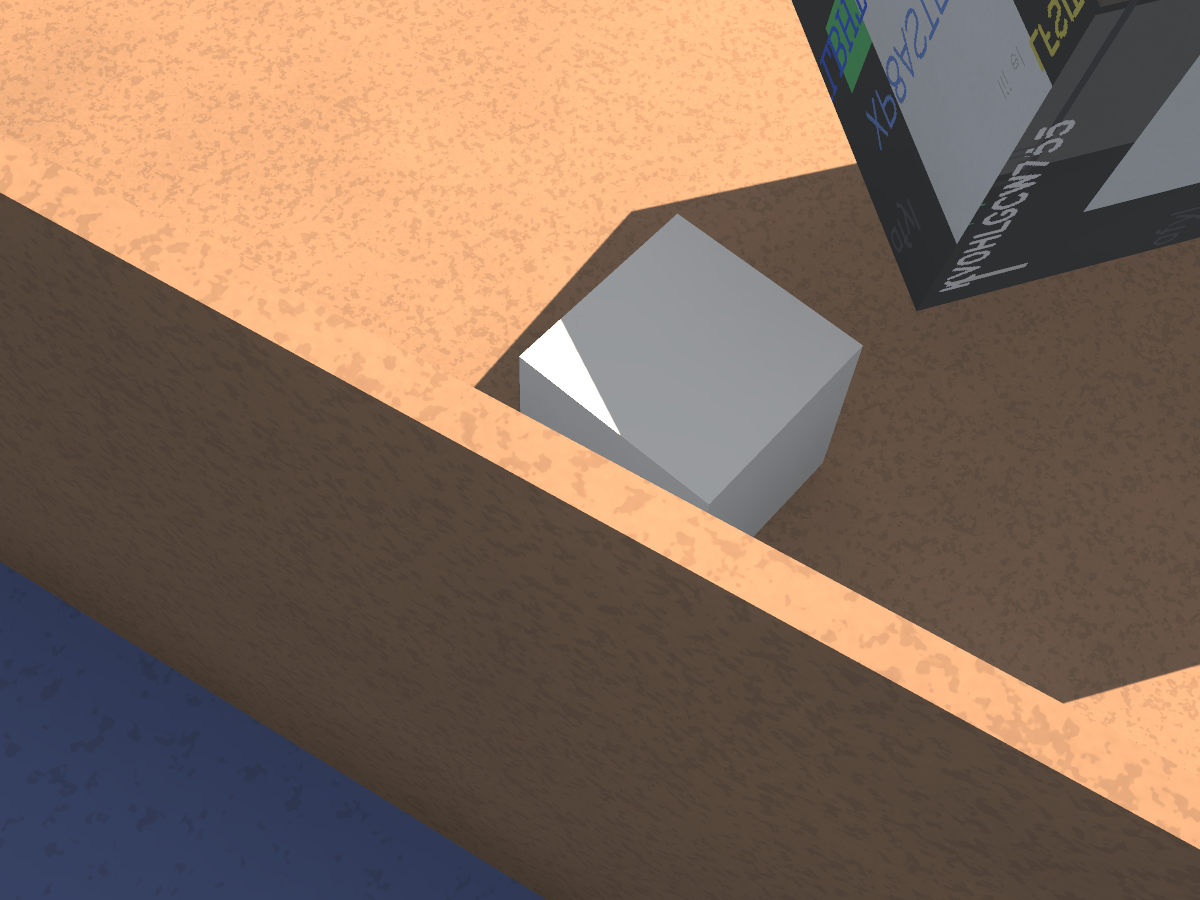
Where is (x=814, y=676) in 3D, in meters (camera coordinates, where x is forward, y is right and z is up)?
(0.103, 0.015, -0.015)

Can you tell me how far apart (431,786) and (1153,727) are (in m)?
0.106

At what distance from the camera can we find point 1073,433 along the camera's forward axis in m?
0.244

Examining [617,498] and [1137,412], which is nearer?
[617,498]

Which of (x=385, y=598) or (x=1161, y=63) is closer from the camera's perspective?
(x=385, y=598)

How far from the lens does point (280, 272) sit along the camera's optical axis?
25.4 cm

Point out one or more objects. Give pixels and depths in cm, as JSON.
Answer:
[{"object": "cube", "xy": [695, 377], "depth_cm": 20.6}]

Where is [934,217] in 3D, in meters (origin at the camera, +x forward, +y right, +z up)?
(0.202, 0.045, 0.031)

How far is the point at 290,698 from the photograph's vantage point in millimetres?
195

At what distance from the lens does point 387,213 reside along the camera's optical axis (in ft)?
0.855

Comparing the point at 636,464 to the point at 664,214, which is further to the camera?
the point at 664,214

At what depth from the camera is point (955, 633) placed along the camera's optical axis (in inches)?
8.88

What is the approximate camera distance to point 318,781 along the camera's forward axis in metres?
0.214

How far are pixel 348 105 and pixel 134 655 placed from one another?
0.108 meters

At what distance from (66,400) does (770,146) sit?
158 mm

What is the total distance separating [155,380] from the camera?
0.419 ft

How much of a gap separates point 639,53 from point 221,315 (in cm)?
18.7

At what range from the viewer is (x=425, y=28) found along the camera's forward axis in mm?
282
